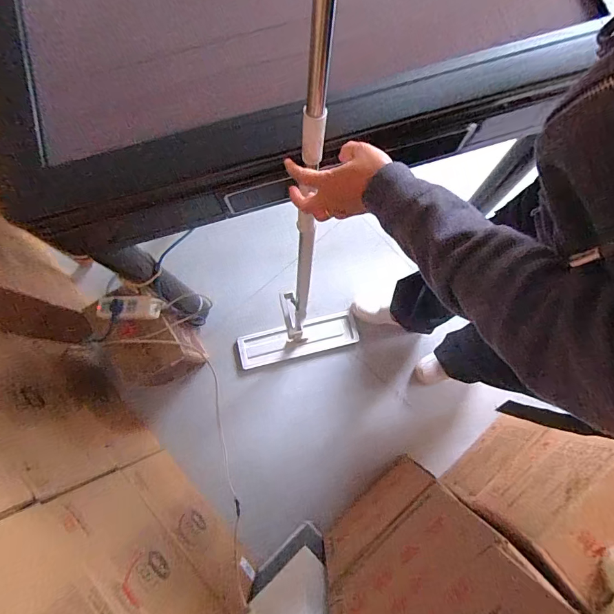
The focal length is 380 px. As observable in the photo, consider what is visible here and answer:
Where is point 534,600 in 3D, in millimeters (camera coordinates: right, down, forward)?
(252, 326, 424)

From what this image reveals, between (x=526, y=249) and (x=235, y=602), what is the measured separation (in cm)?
102.4

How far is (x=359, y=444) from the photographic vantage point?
3.982 ft

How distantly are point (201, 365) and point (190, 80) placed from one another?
83.7 centimetres

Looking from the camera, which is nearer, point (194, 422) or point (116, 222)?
point (116, 222)

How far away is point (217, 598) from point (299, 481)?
37.1cm

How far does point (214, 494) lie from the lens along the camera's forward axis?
43.70 inches

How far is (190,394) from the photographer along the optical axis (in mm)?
1153

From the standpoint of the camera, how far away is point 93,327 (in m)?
1.144

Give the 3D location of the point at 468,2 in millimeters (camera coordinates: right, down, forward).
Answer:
(230, -434, 543)

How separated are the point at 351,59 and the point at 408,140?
0.158 m

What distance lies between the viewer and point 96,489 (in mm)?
790

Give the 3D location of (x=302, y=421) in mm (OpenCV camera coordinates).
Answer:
(-15, 366, 1219)

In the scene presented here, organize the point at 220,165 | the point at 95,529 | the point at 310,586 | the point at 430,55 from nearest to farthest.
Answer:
the point at 220,165 < the point at 430,55 < the point at 95,529 < the point at 310,586

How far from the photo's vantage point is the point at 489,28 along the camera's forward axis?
0.565 metres

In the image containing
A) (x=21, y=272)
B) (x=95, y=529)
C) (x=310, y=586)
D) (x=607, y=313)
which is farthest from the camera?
(x=21, y=272)

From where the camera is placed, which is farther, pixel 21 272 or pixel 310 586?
pixel 21 272

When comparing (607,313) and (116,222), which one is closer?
(607,313)

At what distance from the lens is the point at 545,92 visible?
1.790ft

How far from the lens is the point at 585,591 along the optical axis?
0.644 meters

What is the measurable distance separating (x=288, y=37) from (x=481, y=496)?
1.010 metres

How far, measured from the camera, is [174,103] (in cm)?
55.5

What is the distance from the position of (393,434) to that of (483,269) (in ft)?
3.301
